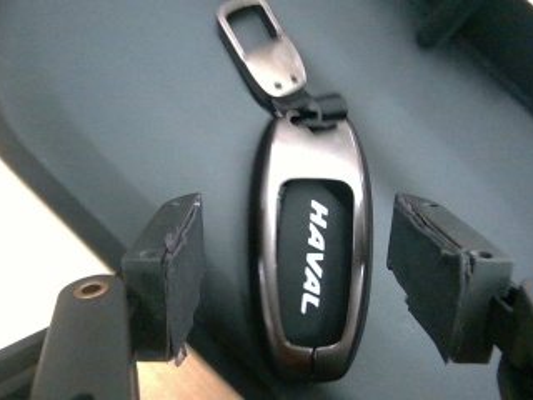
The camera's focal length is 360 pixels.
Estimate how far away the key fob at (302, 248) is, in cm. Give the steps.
Actual size ≈ 3.2 cm
Edges: (257, 248), (370, 248)
Size in pixels = 370 - 257 = 113 px
Depth = focal length × actual size / size in pixels = 360 × 3.2 / 113 = 10.2 cm
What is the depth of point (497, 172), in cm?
14.3
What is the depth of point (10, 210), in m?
0.128
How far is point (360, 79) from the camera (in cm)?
14.4
